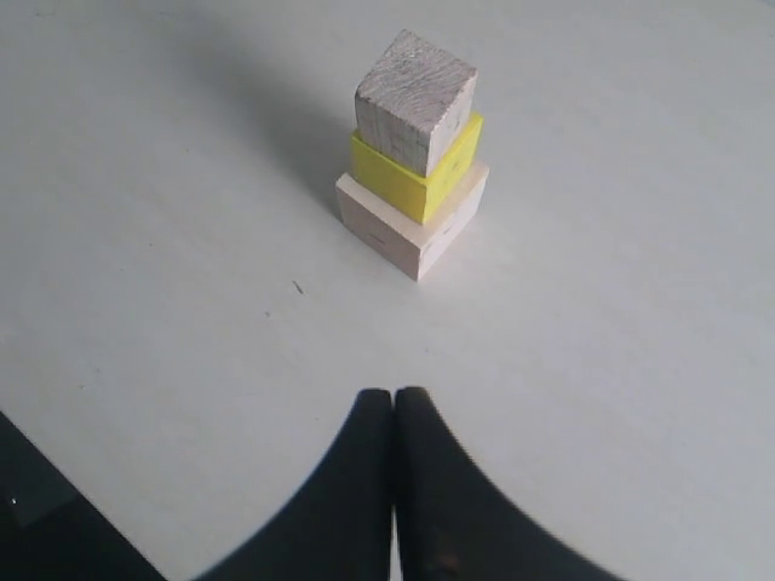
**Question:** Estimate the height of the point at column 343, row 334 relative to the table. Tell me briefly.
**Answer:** Relative to the table, the height of the point at column 343, row 334 is 0.0 cm.

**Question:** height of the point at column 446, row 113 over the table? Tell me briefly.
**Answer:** Measured up from the table, the point at column 446, row 113 is at 19.2 cm.

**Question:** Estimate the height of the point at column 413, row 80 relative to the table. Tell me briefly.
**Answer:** Measured up from the table, the point at column 413, row 80 is at 19.3 cm.

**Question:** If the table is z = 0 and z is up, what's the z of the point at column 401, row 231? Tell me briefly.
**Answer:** Relative to the table, the height of the point at column 401, row 231 is 7.9 cm.

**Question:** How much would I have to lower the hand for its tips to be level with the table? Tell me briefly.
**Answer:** The tool tip's height over the table is 34.0 cm.

